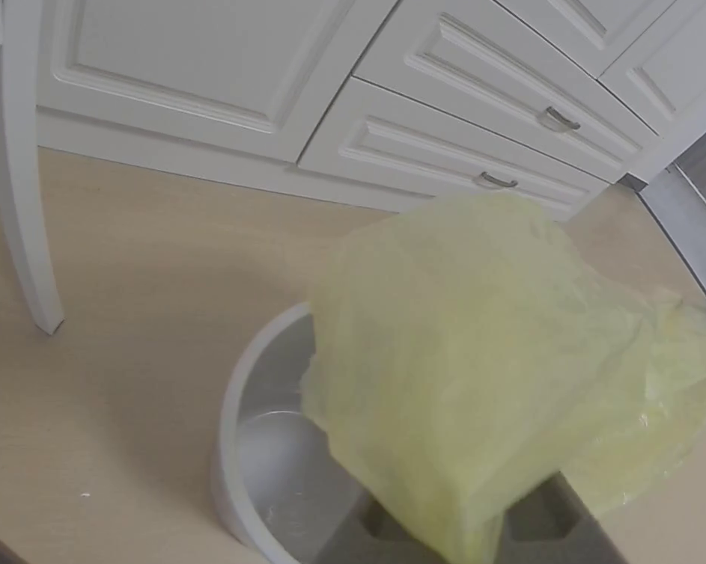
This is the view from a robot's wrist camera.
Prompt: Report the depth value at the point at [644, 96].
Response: Its depth is about 0.564 metres.

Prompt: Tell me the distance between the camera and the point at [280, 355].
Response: I'd estimate 0.316 metres.

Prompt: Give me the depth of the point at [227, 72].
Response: Roughly 0.438 metres.

